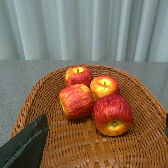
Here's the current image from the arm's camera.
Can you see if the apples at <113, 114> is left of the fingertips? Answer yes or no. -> No
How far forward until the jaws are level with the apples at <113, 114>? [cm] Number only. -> 9
